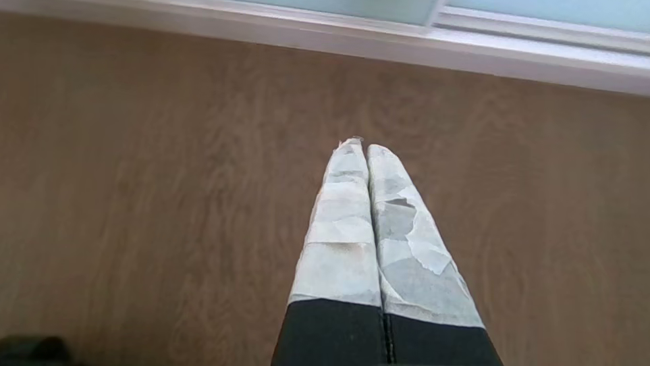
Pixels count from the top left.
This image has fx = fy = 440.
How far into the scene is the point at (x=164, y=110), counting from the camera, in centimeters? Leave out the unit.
71.5
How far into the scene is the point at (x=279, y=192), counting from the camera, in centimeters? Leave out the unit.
70.0
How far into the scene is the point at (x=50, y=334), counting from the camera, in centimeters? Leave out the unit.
62.8
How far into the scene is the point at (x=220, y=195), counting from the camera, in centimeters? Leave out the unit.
69.2
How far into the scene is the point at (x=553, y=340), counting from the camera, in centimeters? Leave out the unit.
69.0
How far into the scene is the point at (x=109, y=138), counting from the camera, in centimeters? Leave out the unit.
69.8
